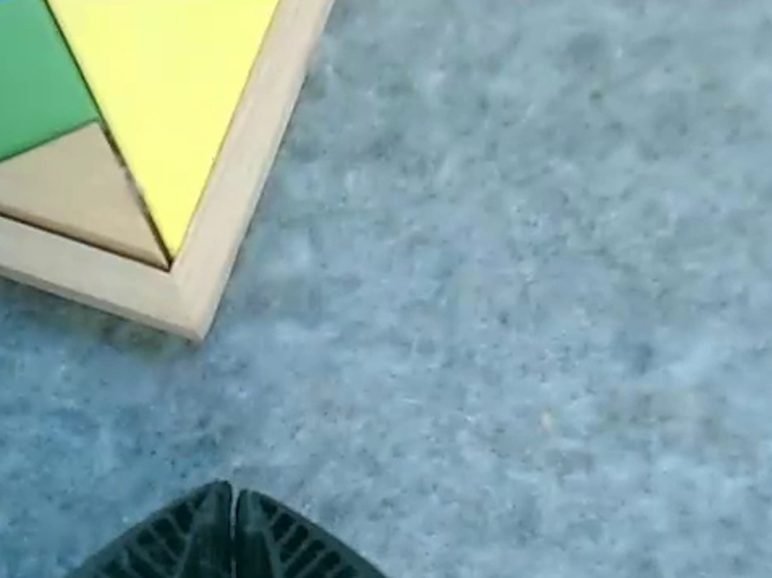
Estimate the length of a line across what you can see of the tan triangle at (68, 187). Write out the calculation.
Actual size ~ 2.3 cm
Edge pixels: (54, 230), (90, 125)
Size in pixels = sqrt((90 - 54)**2 + (230 - 125)**2) = 111 px
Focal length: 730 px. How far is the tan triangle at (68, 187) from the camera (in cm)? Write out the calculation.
Depth = focal length * actual size / size in pixels = 730 * 2.3 / 111 = 15.1 cm
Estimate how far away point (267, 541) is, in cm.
11.1
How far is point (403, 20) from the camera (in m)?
0.169
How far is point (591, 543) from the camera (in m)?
0.143
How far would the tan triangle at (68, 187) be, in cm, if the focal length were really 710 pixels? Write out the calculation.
Depth = focal length * actual size / size in pixels = 710 * 2.3 / 111 = 14.7 cm
